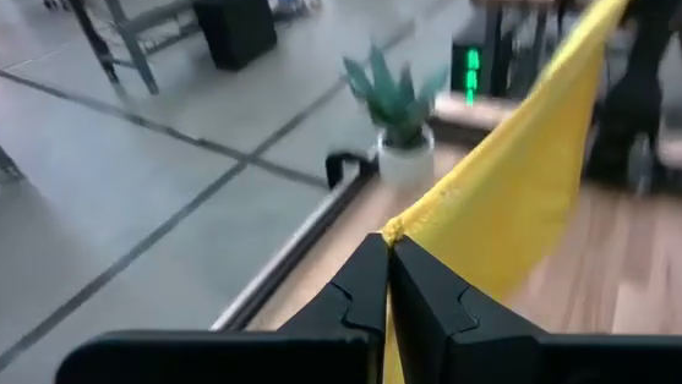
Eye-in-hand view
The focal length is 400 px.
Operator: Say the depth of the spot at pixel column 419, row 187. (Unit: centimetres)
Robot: 71.1 cm
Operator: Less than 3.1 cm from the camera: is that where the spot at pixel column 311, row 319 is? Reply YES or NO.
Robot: NO
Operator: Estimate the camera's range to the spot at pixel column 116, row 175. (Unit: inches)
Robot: 99.3 in
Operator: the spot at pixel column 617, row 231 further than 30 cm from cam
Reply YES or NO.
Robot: YES
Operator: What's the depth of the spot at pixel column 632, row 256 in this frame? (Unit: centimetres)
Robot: 53.9 cm
